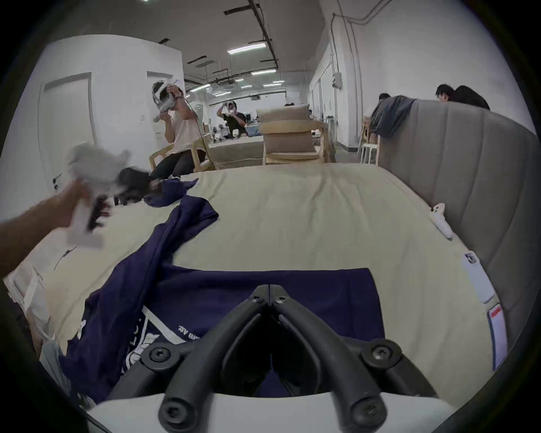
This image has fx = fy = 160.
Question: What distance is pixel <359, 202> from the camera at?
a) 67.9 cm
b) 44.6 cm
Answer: b

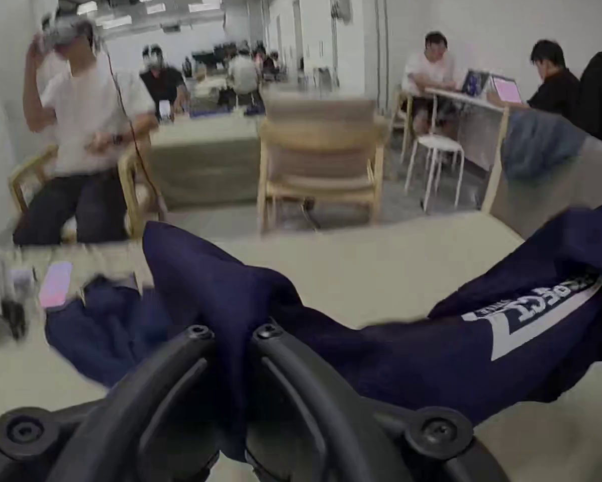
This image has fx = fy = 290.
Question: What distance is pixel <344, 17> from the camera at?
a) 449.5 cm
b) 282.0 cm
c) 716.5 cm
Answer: b

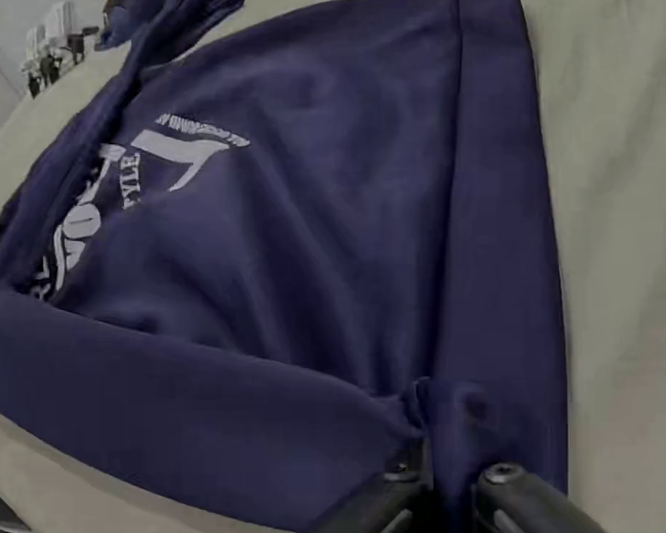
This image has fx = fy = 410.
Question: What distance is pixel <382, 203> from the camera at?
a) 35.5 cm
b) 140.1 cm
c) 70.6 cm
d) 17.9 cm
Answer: d

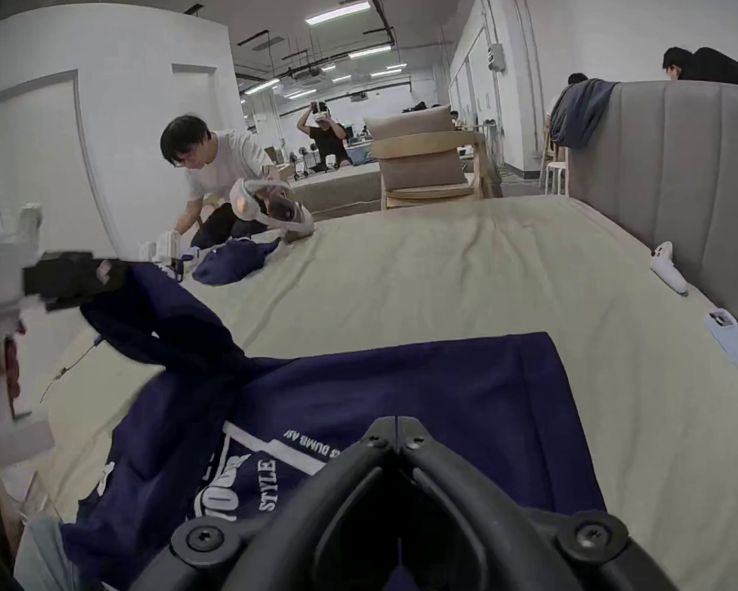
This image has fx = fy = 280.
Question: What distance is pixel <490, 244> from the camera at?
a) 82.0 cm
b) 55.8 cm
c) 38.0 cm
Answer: b

